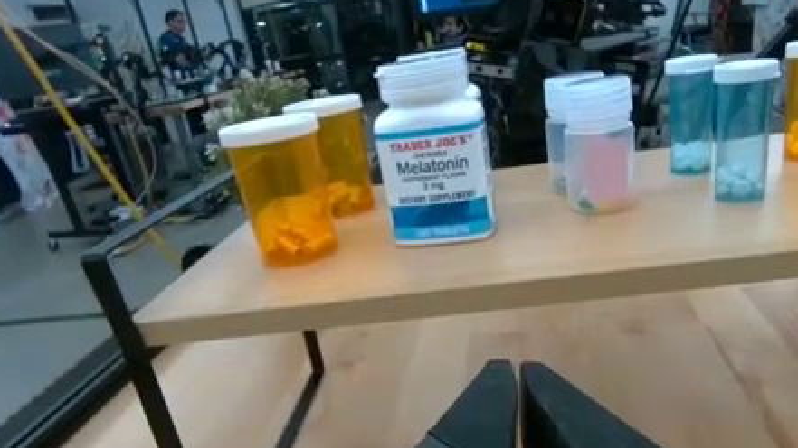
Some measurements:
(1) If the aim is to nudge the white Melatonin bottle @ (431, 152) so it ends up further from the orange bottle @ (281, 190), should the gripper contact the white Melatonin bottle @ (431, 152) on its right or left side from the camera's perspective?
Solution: left
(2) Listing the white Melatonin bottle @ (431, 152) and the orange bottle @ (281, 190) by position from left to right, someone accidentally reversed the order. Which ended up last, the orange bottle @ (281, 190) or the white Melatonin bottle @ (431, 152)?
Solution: the orange bottle
